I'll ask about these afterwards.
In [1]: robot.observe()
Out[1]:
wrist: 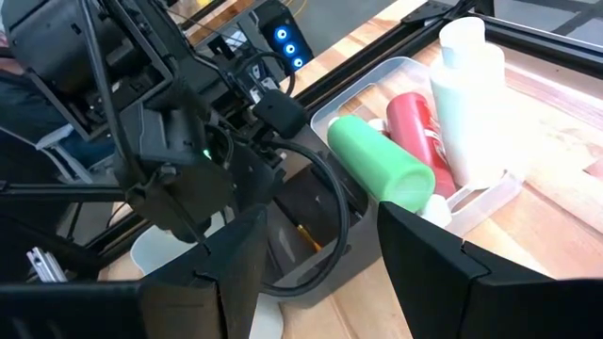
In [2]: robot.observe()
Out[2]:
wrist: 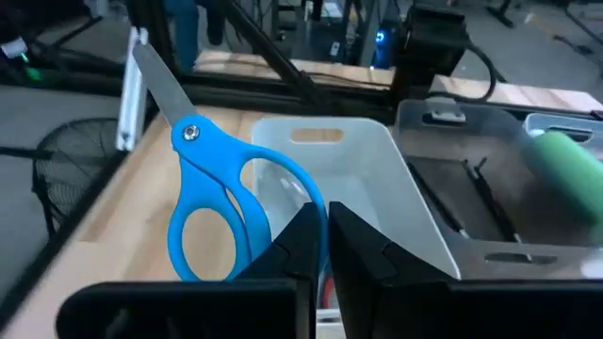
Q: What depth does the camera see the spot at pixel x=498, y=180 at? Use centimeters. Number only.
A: 36.3
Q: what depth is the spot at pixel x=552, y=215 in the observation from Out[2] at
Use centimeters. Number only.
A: 29.1
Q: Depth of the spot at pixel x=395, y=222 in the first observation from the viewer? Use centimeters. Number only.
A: 9.5
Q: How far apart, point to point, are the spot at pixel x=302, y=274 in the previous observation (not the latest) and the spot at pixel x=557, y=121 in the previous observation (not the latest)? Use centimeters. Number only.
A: 29.7
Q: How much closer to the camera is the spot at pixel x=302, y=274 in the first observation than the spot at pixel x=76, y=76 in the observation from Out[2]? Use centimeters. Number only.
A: 21.1
